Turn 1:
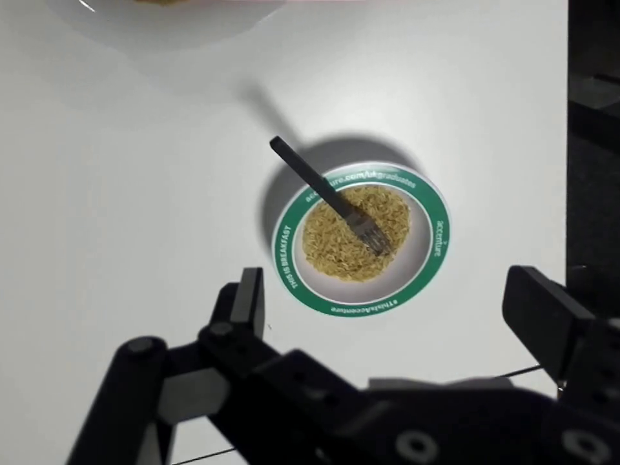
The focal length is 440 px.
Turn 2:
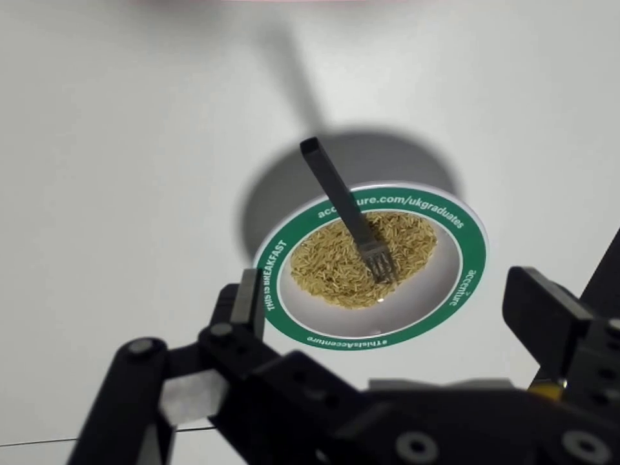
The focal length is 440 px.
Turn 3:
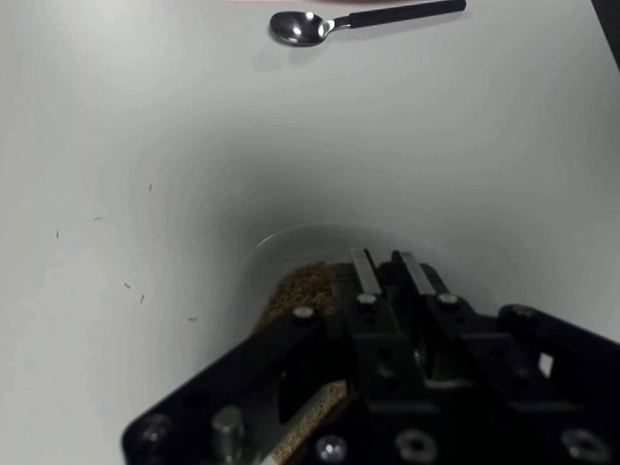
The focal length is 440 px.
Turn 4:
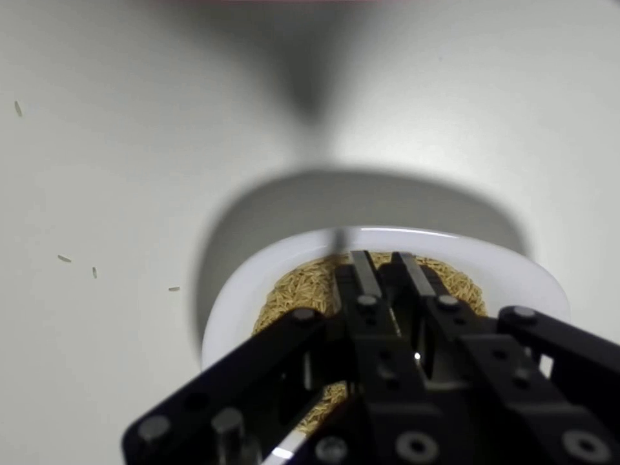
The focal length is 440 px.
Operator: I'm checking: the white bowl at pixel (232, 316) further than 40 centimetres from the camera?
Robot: no
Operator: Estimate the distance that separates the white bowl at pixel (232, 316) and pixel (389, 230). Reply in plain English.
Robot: I get 10.5 centimetres.
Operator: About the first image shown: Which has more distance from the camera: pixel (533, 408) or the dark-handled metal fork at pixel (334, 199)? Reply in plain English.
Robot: the dark-handled metal fork at pixel (334, 199)
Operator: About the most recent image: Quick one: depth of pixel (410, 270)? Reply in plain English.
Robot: Somewhere near 15.1 centimetres.
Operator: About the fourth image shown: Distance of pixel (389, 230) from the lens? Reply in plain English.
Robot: Depth: 21.8 centimetres.
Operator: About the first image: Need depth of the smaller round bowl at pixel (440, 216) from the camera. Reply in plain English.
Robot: 39.9 centimetres or so.
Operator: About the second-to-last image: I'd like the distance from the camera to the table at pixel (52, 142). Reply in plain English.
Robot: Estimated at 43.0 centimetres.
